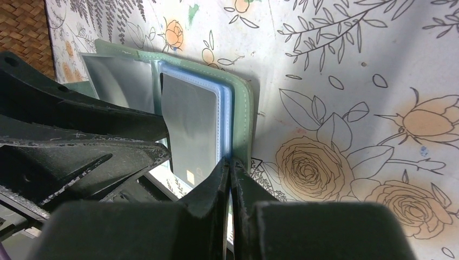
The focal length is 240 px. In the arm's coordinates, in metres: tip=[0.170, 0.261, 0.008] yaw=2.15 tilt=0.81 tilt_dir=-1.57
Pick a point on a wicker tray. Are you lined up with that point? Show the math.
Wicker tray: pixel (24, 38)
Going straight down, the gripper lands at: (235, 158)
Offset right in the image ≈ -0.323 m
Offset up in the image ≈ 0.062 m
Image right, in the arm's axes = (cos(yaw), sin(yaw)) = (cos(2.15), sin(2.15)) = (-0.547, 0.837)
Image up, in the arm's axes = (-sin(yaw), cos(yaw)) = (-0.837, -0.547)
Move = offset right * image right + offset up * image up = -0.323 * (-0.547, 0.837) + 0.062 * (-0.837, -0.547) = (0.125, -0.304) m
New position = tip + move = (0.170, 0.261) + (0.125, -0.304) = (0.295, -0.043) m
Length of the move = sqrt(0.125^2 + (-0.304)^2) = 0.329 m
Lined up (within 0.02 m)? 0.329 >= 0.02, so no
